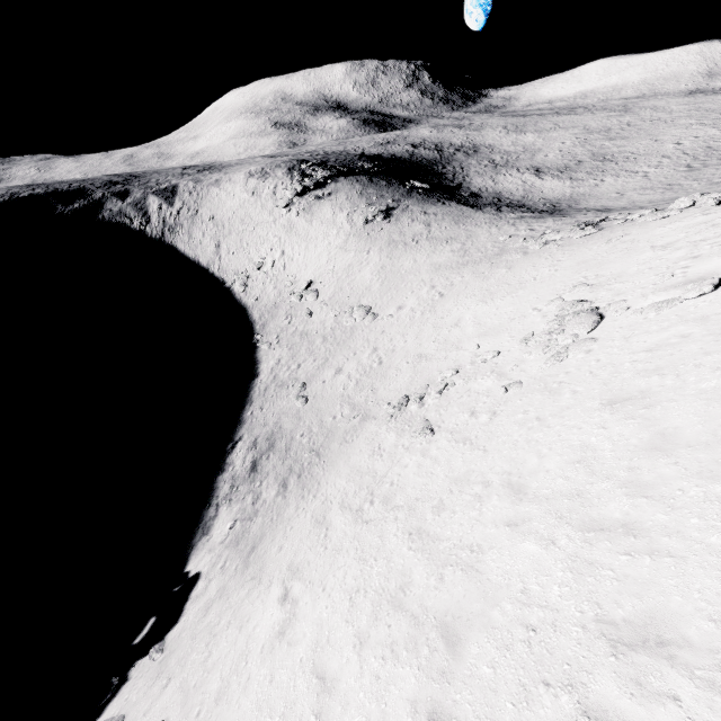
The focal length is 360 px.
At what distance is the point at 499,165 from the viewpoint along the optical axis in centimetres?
6444

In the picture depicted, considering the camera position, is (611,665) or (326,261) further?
(326,261)

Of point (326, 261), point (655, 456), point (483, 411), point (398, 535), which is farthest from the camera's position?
point (326, 261)

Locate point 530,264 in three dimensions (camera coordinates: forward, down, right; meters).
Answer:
(25.34, -6.77, 11.92)

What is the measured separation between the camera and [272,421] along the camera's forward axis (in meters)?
25.5

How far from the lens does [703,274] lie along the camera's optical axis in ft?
39.5

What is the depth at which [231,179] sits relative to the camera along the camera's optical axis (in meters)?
55.2

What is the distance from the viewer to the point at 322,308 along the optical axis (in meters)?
38.5

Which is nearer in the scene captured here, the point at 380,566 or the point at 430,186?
the point at 380,566

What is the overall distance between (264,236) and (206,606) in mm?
45073

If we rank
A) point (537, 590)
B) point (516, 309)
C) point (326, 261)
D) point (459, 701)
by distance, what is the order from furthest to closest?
point (326, 261) → point (516, 309) → point (537, 590) → point (459, 701)

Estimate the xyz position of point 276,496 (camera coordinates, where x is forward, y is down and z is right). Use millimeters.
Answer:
(18016, 6784, -4194)

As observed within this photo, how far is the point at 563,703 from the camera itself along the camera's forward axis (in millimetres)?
4848

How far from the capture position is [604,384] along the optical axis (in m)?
10.5

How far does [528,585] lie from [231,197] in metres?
58.3

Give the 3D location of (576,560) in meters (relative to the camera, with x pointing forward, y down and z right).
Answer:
(6.61, 3.67, 3.96)

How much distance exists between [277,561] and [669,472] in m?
12.2

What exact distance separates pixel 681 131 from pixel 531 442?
76.1 metres

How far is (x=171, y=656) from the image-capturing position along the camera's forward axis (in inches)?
446

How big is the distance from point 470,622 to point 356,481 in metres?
9.06

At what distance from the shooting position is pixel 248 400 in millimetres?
29469

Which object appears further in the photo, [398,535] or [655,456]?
[398,535]

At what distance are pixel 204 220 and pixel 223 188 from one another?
6320mm
